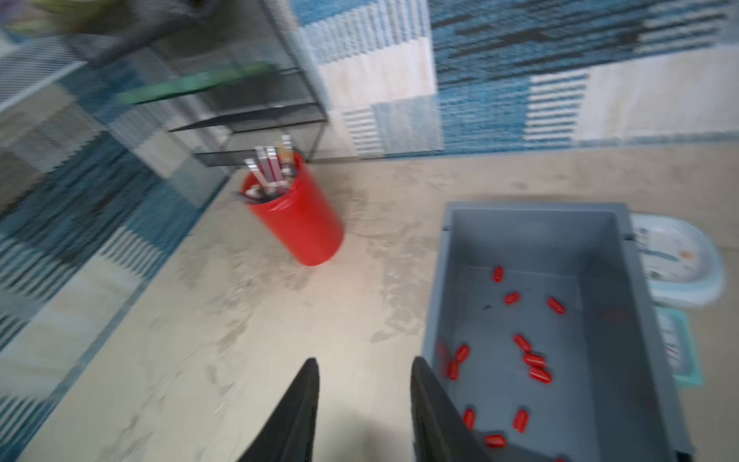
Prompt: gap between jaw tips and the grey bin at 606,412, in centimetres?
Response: 25.9 cm.

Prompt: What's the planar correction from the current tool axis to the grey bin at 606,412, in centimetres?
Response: 20.5 cm right / 14.2 cm down.

